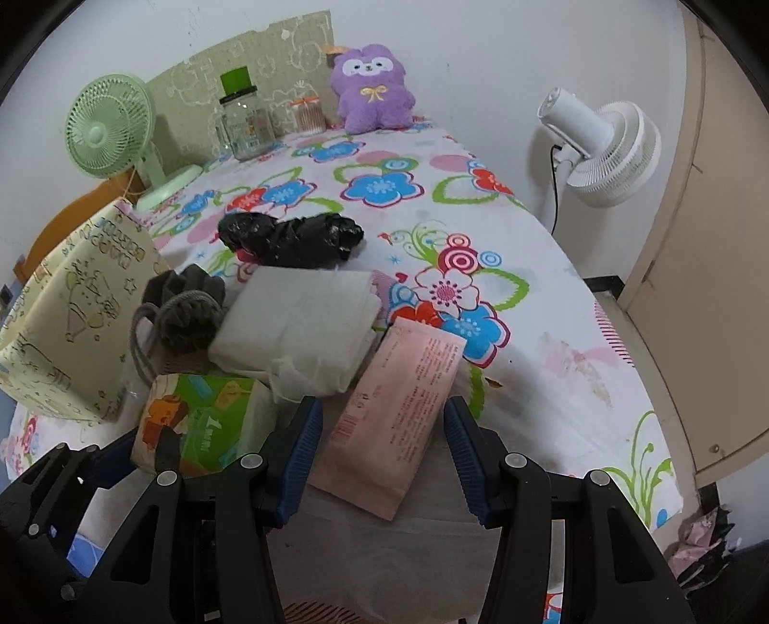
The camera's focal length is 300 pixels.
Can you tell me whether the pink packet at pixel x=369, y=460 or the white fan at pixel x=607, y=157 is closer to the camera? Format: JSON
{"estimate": "pink packet"}
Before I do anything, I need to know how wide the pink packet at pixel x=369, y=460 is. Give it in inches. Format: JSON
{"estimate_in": 1.5}
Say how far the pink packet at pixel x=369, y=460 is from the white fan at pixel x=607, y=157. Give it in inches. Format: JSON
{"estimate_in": 25.8}
